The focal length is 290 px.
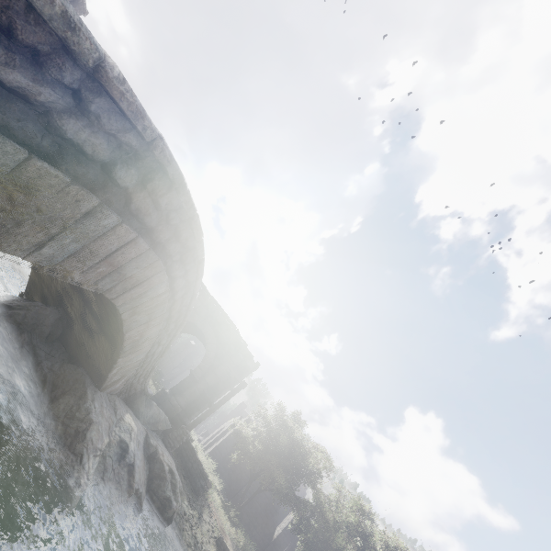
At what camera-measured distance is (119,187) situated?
9.28 ft

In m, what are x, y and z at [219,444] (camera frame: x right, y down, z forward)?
(-5.94, 17.37, 29.92)

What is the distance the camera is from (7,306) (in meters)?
7.04

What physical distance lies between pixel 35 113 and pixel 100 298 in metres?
4.85

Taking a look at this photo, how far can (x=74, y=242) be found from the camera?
2.95m

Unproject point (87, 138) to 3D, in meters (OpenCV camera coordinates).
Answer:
(-1.47, -1.07, 2.25)

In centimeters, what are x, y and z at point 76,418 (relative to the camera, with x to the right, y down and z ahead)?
(-453, 323, 653)

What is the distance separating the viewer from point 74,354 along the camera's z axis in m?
7.72

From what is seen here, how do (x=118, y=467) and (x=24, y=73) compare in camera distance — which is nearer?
(x=24, y=73)

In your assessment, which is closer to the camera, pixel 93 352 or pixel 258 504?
pixel 93 352

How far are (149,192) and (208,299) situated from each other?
17005mm

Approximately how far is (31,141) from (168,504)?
1227 centimetres

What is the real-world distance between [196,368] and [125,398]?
7225 millimetres

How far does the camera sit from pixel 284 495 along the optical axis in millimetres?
23087

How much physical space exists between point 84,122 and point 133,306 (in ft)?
11.0

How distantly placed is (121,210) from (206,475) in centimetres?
1642

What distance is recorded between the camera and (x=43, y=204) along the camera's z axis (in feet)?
7.78

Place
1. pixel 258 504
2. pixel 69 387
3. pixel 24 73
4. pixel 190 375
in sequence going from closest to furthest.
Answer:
1. pixel 24 73
2. pixel 69 387
3. pixel 190 375
4. pixel 258 504

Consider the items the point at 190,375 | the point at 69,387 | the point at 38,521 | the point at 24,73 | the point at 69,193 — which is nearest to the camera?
the point at 24,73

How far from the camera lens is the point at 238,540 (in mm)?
16542

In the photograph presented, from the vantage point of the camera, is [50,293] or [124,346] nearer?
[124,346]

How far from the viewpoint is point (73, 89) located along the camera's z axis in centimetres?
194

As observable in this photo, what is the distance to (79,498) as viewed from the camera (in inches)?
238
